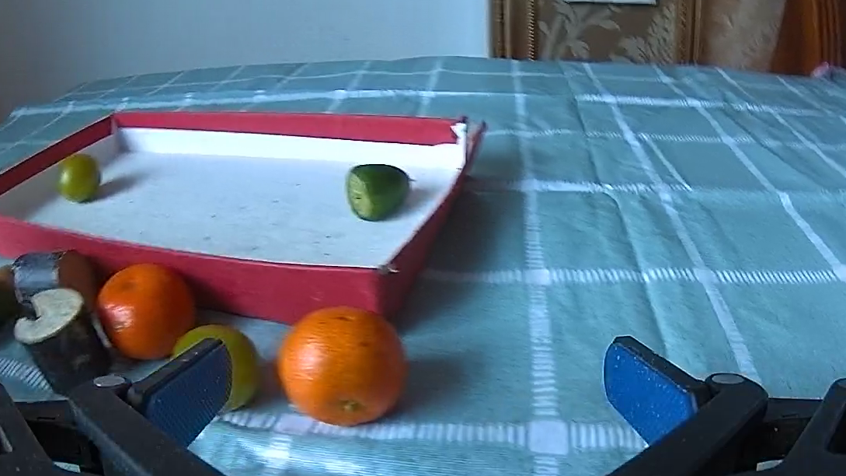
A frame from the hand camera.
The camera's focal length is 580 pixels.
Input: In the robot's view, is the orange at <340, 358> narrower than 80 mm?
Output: Yes.
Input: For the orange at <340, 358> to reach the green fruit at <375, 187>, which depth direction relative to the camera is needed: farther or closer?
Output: Farther.
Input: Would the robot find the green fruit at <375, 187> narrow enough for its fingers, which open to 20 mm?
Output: No.
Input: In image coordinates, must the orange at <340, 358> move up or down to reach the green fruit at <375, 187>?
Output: Up.
